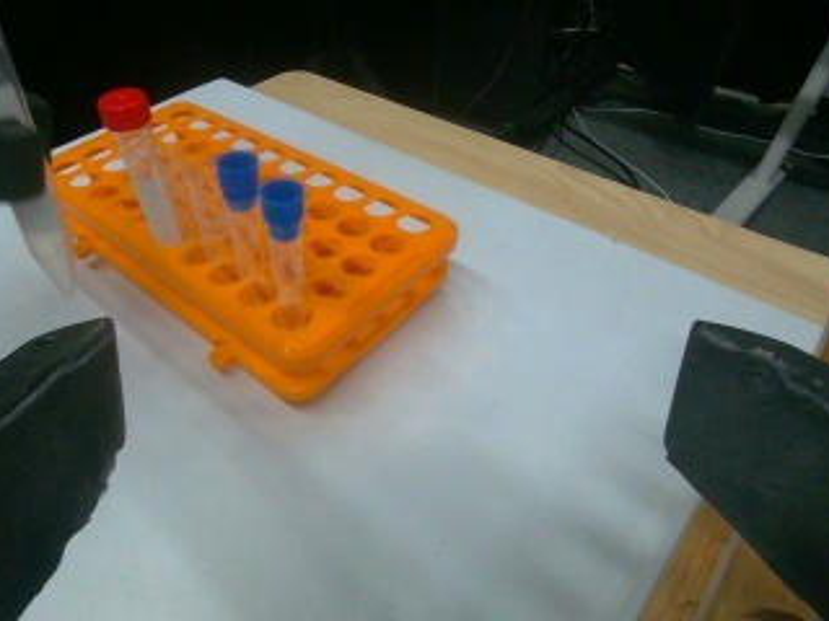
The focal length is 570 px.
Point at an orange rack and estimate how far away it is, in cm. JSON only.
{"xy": [379, 239], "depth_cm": 28.8}
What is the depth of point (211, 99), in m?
0.517
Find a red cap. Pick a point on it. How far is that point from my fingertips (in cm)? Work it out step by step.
Where the fingertips would meet: pixel (380, 342), depth: about 11.2 cm
Red cap: pixel (120, 104), depth: about 23.6 cm
Ahead = object depth - fingertip depth = 23.6 - 11.2 = 12.4 cm
Right of the fingertips: about -9.9 cm
Down from the fingertips: about -9.3 cm
Total distance = sqrt(ahead^2 + right^2 + down^2) = sqrt(12.4^2 + (-9.9)^2 + (-9.3)^2) = 18.4 cm
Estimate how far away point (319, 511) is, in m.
0.234
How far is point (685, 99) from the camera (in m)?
1.445
